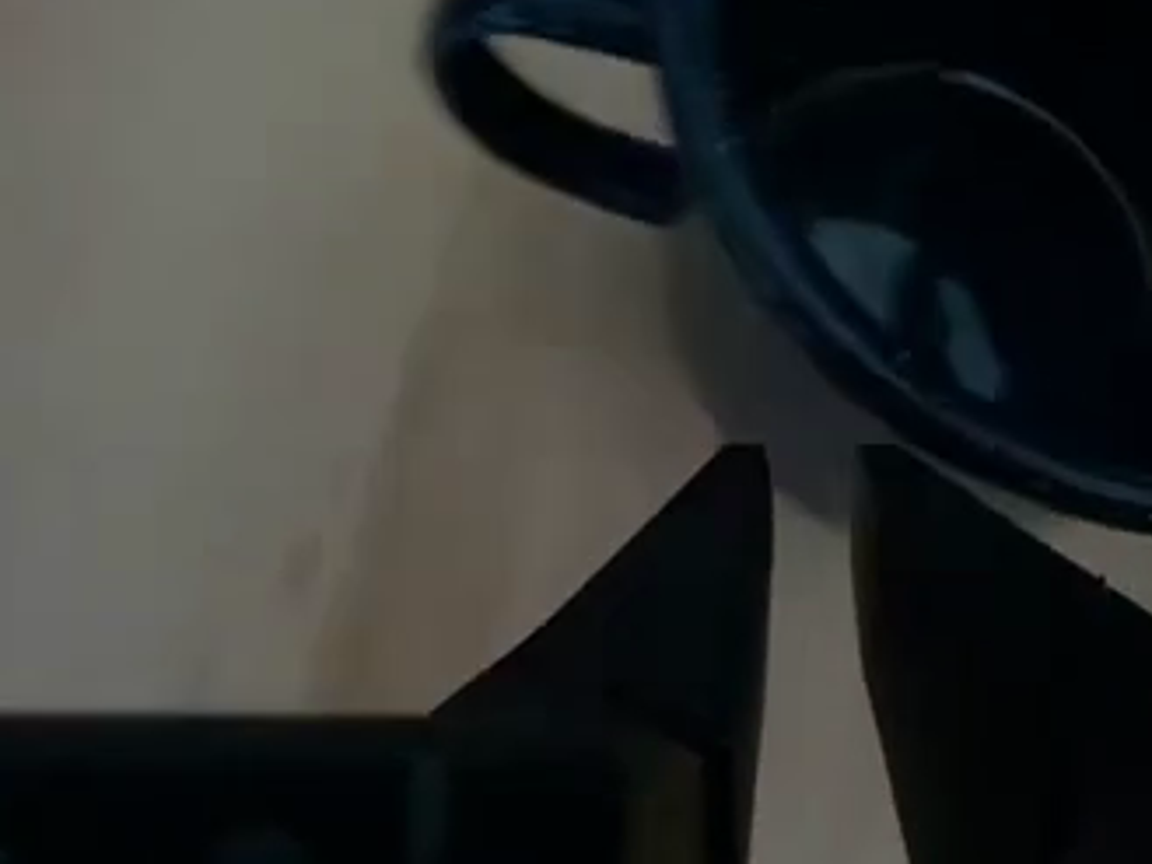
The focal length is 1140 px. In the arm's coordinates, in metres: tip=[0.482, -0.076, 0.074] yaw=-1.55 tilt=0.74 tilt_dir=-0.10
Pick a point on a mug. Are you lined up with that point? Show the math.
Mug: at (1122, 12)
Going straight down, the gripper lands at: (739, 611)
Error right in the picture ≈ 0.050 m
Error up in the picture ≈ 0.080 m
Picture right, in the arm's axes = (cos(yaw), sin(yaw)) = (cos(-1.55), sin(-1.55)) = (0.021, -1.000)
Picture up, in the arm's axes = (-sin(yaw), cos(yaw)) = (1.000, 0.021)
Move = error right × picture right + error up × picture up = 0.050 × (0.021, -1.000) + 0.080 × (1.000, 0.021) = (0.081, -0.048) m
Goal = tip + move = (0.482, -0.076) + (0.081, -0.048) = (0.563, -0.124) m
Length of the move = √(0.081² + (-0.048)²) = 0.094 m
Lined up (within 0.02 m)? 0.094 ≥ 0.02, so no
